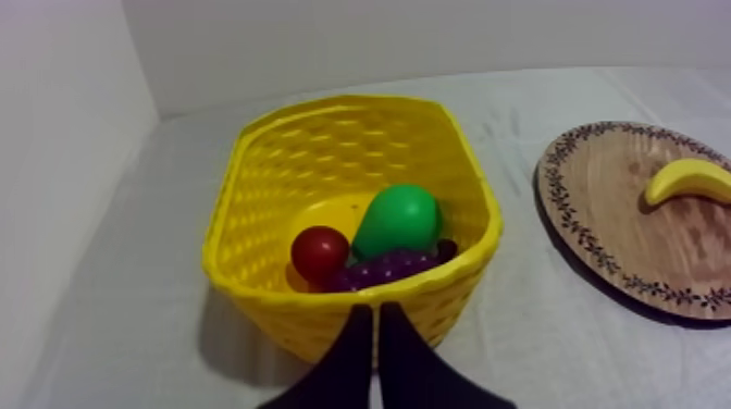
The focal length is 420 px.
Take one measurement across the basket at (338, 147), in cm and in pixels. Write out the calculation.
True size: about 18.8 cm
Edge pixels: (203, 245), (498, 205)
Size in the image = sqrt((498 - 203)^2 + (245 - 205)^2) = 298 px
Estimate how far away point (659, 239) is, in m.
0.316
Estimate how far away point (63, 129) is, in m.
0.399
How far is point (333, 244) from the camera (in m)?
0.330
